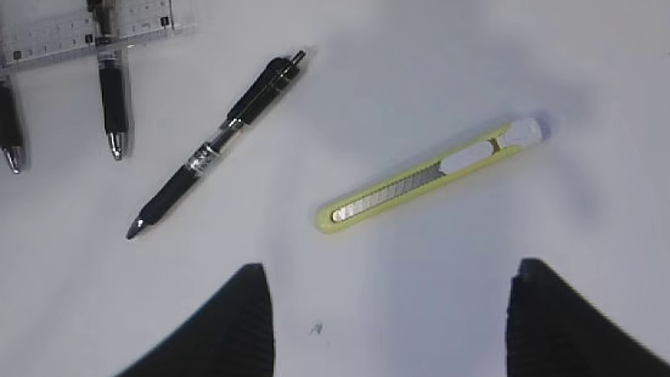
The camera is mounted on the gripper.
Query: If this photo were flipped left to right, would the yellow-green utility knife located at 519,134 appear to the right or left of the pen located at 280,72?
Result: left
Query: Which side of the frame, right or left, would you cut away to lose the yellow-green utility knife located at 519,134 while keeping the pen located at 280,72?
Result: right
